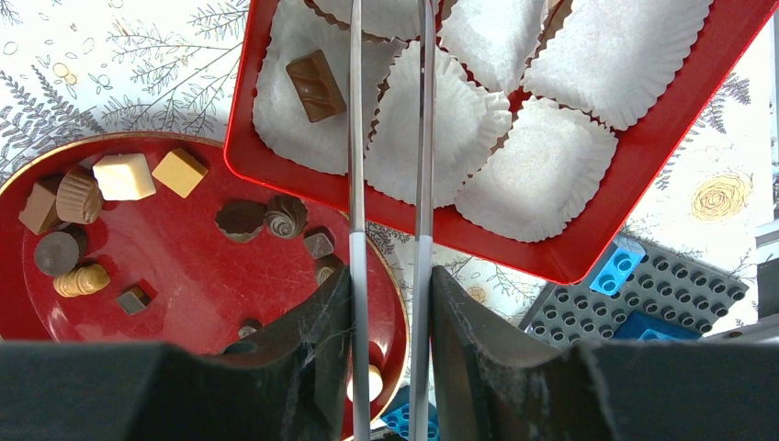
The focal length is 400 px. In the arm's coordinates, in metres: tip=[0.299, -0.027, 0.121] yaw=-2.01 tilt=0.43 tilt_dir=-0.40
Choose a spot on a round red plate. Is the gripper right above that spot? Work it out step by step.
Round red plate: pixel (215, 280)
Going straight down, the gripper lands at: (395, 181)
Offset right in the image ≈ -0.133 m
Offset up in the image ≈ -0.080 m
Image right, in the arm's axes = (cos(yaw), sin(yaw)) = (cos(-2.01), sin(-2.01)) = (-0.425, -0.905)
Image up, in the arm's axes = (-sin(yaw), cos(yaw)) = (0.905, -0.425)
Move = offset right × image right + offset up × image up = -0.133 × (-0.425, -0.905) + (-0.080) × (0.905, -0.425) = (-0.016, 0.154) m
New position = tip + move = (0.299, -0.027) + (-0.016, 0.154) = (0.283, 0.127) m
Distance to move = √((-0.016)² + 0.154²) = 0.155 m
Lined up (within 0.02 m)? 0.155 ≥ 0.02, so no
